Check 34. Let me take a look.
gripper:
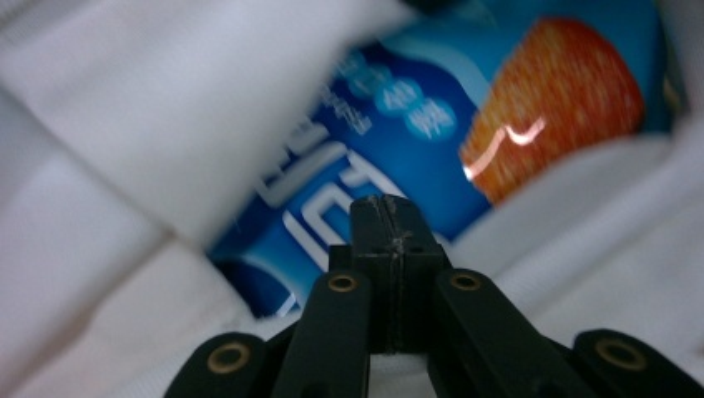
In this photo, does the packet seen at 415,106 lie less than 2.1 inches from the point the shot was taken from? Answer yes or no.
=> no
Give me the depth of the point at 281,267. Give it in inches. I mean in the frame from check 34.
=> Close to 4.5 inches.
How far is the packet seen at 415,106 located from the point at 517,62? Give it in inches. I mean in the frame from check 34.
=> Somewhere around 1.6 inches.
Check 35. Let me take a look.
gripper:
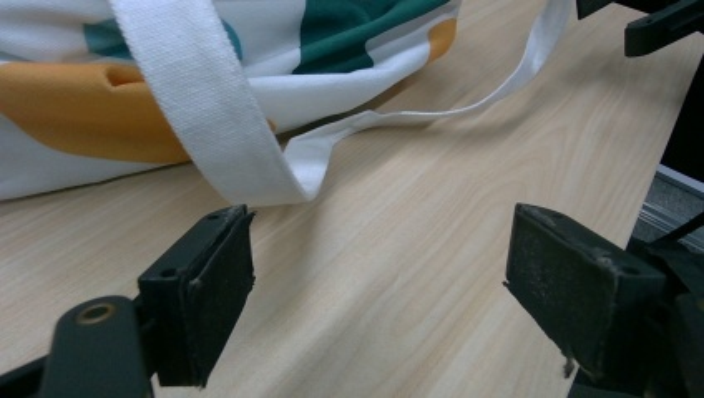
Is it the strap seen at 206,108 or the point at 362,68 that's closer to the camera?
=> The strap seen at 206,108 is closer to the camera.
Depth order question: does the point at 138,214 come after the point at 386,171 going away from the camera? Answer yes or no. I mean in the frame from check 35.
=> no
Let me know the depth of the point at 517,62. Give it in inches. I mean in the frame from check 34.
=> Approximately 5.1 inches.
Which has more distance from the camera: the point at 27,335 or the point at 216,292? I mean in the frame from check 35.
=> The point at 27,335 is further.
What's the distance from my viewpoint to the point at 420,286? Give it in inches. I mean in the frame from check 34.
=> Its depth is about 3.1 inches.
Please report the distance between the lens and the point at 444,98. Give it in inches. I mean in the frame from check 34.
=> Around 5.0 inches.
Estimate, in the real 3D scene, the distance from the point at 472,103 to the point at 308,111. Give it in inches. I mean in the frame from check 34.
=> Straight line: 2.3 inches.
